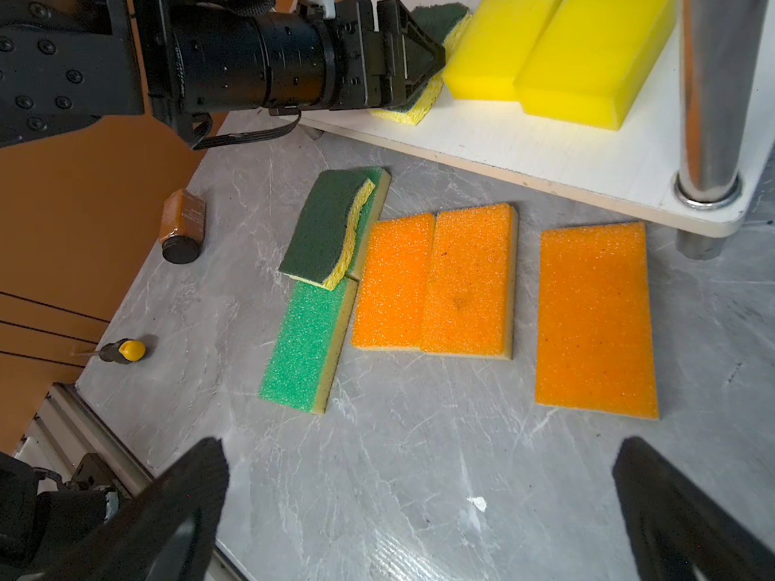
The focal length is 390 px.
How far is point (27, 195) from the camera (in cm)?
54.5
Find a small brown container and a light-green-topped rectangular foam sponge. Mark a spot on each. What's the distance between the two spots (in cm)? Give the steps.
Small brown container: at (184, 208), depth ~ 57.0 cm
Light-green-topped rectangular foam sponge: at (298, 375), depth ~ 35.1 cm
Offset across the image ~ 28.8 cm
Depth offset = 57.0 - 35.1 = 21.9 cm
Straight-line distance = sqrt(offset across the image**2 + depth offset**2) = sqrt(28.8**2 + 21.9**2) = 36.2 cm
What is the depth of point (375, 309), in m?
0.337
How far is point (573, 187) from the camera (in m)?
0.245
